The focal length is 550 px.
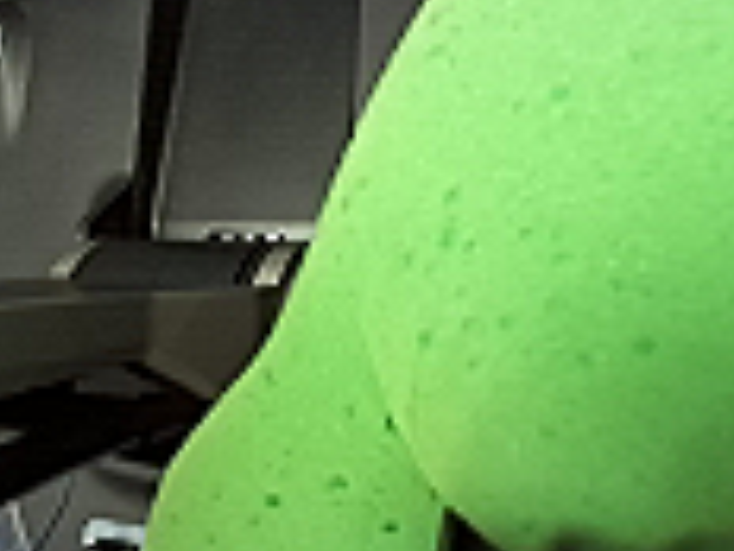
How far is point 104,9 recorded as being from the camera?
0.505m

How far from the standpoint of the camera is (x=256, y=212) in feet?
1.570

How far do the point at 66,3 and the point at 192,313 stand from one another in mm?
407

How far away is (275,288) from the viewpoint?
1.063ft

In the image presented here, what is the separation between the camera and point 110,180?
484mm

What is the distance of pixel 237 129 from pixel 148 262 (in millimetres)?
178

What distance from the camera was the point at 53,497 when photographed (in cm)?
47.3

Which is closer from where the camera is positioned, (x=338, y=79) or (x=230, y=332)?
(x=230, y=332)

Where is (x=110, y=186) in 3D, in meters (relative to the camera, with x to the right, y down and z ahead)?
(-0.217, -0.075, 0.480)

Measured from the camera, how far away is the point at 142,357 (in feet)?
0.838

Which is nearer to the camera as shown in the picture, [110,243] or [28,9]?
[110,243]

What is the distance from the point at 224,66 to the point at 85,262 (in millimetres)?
231

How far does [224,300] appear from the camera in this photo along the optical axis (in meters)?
0.284

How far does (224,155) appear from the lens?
0.494 m

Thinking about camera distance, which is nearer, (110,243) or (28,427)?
(28,427)

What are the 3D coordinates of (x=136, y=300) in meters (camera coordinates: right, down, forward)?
(-0.102, 0.011, 0.251)

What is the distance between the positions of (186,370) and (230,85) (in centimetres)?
32.1

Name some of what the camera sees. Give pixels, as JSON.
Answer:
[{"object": "sponge", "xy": [642, 262]}]
